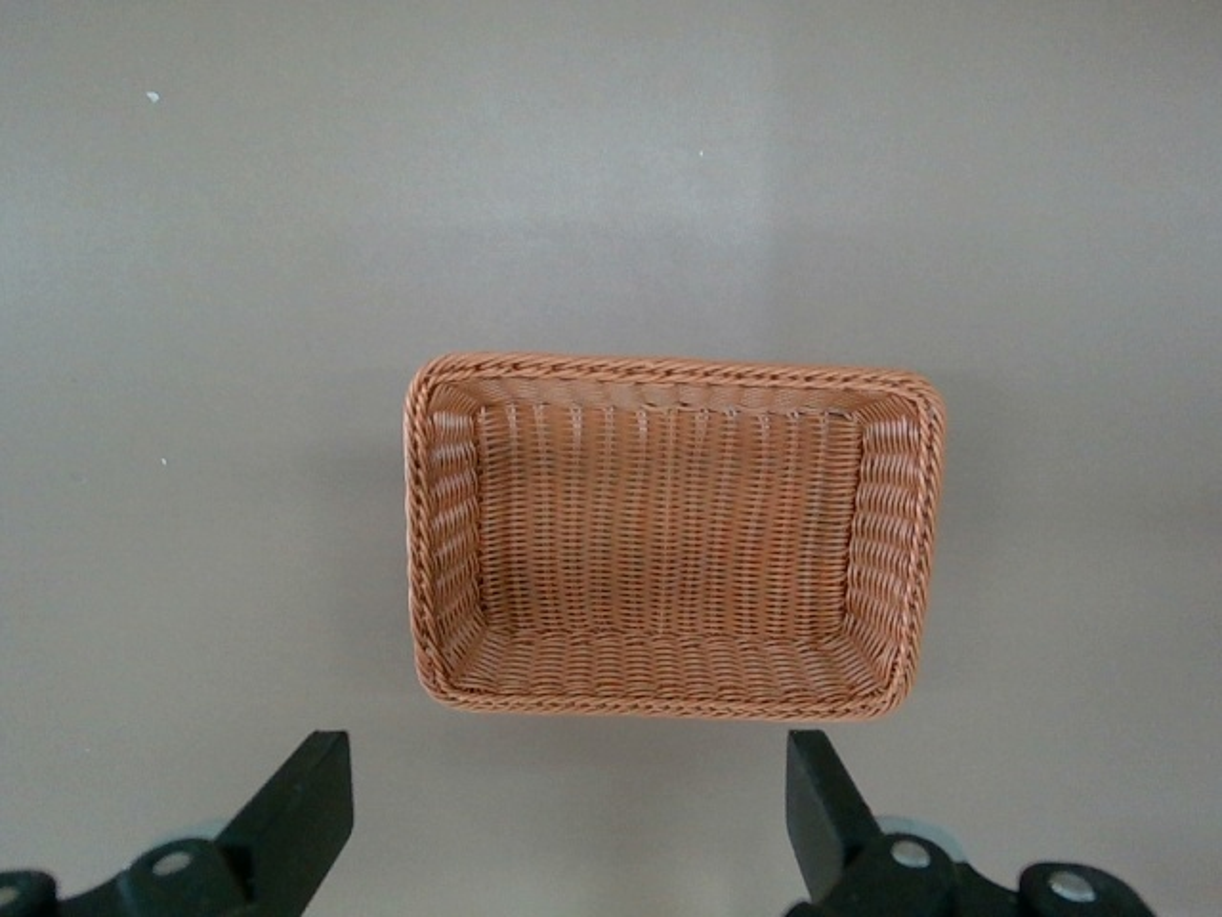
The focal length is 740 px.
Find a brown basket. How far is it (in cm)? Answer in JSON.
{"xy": [646, 535], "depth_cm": 53.3}
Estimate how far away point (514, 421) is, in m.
0.514
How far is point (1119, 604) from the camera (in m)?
0.556
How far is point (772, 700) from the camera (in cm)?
50.8
